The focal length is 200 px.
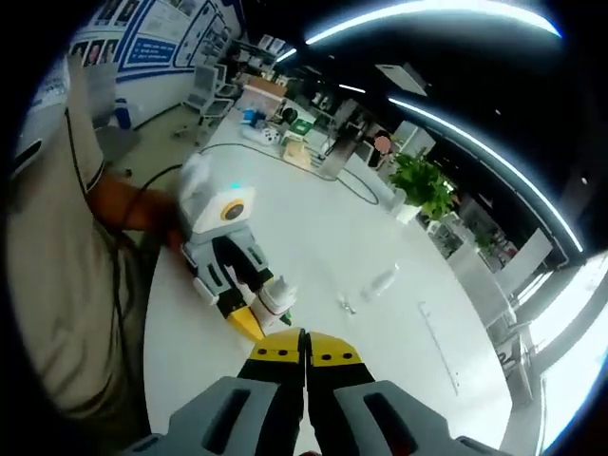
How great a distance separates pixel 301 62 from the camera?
3.882 m

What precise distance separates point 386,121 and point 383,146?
2643 mm

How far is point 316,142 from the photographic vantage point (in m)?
1.192

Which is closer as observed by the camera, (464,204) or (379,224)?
(379,224)

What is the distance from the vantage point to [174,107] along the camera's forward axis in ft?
7.392

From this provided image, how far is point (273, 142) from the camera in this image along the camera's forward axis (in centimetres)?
73.1

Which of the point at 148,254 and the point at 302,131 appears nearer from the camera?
the point at 148,254

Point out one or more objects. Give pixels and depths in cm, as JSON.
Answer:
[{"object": "cover", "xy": [372, 284], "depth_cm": 29.9}, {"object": "bottle", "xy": [277, 302], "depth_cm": 16.3}]

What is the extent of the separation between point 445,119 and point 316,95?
3.305 meters

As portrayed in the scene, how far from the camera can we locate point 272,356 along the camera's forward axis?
0.075 m

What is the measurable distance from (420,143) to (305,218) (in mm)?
5252

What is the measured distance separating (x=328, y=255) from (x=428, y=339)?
0.331 metres

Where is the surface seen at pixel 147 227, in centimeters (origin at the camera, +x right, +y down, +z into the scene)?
(-24.0, -1.0, 22.3)

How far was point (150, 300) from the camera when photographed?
16.7 centimetres

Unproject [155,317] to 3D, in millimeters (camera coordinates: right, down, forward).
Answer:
(-172, 92, 158)

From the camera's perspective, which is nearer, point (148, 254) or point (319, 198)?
point (148, 254)

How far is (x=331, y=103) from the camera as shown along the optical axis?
4581 mm

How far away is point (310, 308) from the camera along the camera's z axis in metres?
0.294
